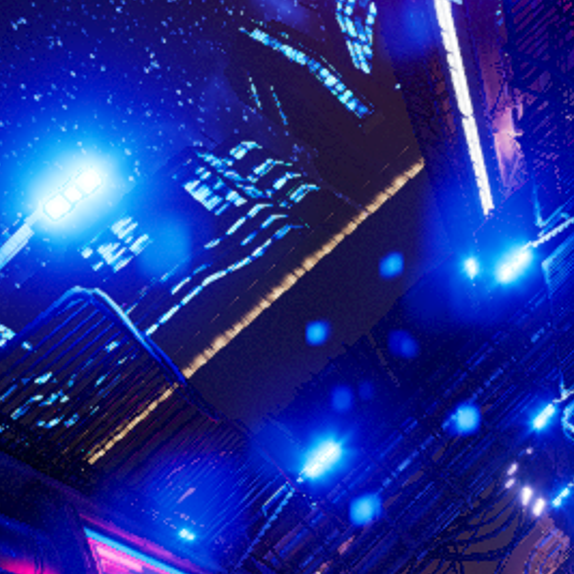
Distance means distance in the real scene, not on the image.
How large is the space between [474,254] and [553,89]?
62.4 meters

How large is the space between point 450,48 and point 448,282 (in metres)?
32.3

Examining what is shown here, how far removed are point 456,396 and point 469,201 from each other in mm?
41818

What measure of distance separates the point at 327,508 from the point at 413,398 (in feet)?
18.2

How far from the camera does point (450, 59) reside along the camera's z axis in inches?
2063

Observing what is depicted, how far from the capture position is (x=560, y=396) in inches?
772

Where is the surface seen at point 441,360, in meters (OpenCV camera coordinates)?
(6.25, 2.98, 26.47)

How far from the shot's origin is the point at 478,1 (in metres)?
47.6

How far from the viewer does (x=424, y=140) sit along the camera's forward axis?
196 ft

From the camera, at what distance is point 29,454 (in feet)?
31.6

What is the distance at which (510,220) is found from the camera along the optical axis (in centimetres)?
2502

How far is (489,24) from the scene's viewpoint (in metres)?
48.3

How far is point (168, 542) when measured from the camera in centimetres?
1175

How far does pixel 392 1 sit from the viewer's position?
52.1 m

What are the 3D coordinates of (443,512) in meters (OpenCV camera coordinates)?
(5.70, 8.15, 23.33)

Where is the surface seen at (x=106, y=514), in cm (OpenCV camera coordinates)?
(-265, 350, 1050)
